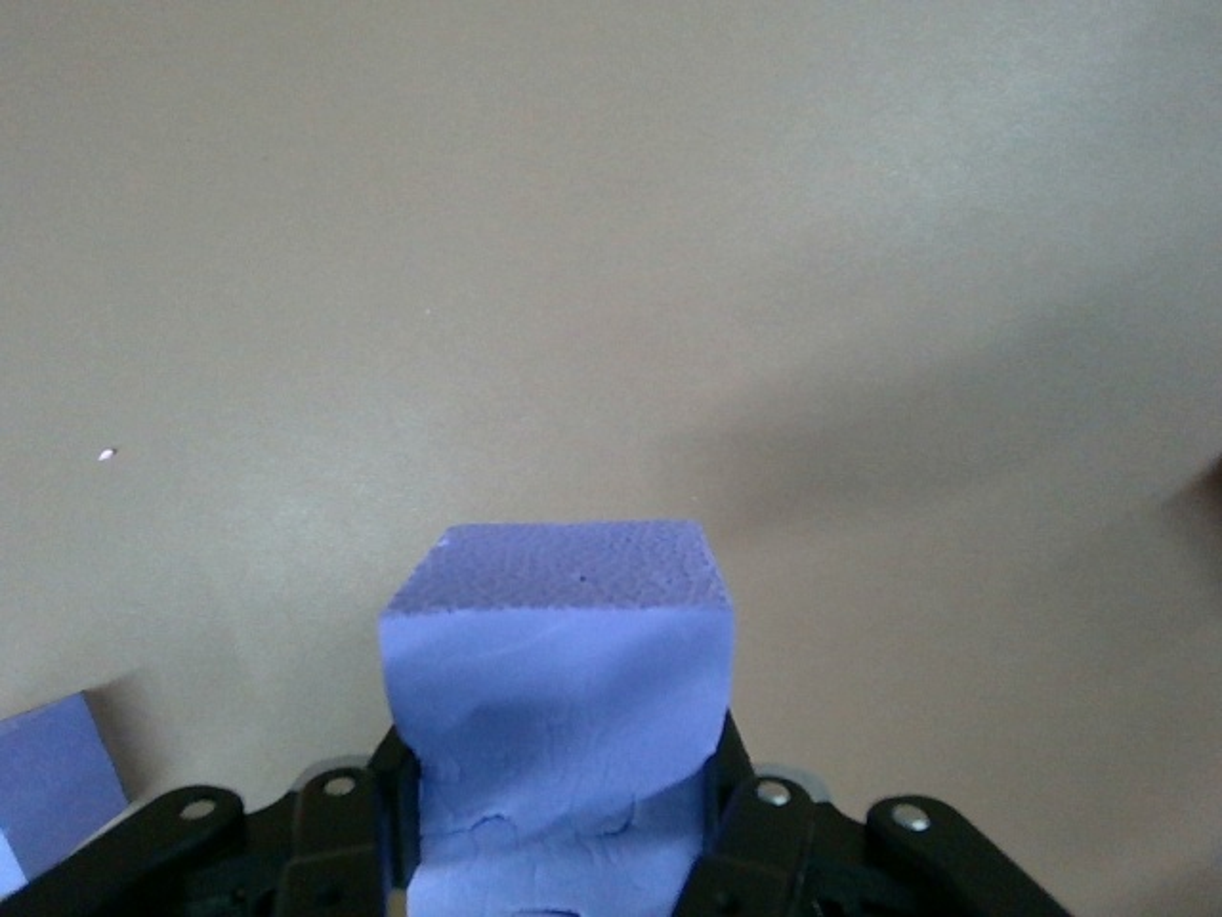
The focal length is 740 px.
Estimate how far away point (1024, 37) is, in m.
0.297
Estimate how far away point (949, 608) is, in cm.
32.6
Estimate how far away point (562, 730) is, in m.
0.126
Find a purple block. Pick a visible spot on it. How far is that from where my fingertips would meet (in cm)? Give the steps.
Where the fingertips would meet: pixel (570, 746), depth ≈ 16.4 cm
Purple block: pixel (558, 654), depth ≈ 12.2 cm
Forward = object depth - fingertip depth = 12.2 - 16.4 = -4.2 cm
Right of the fingertips ≈ 0.1 cm
Down from the fingertips ≈ -3.1 cm
Straight-line distance = sqrt(forward^2 + right^2 + down^2) = sqrt((-4.2)^2 + 0.1^2 + (-3.1)^2) = 5.2 cm
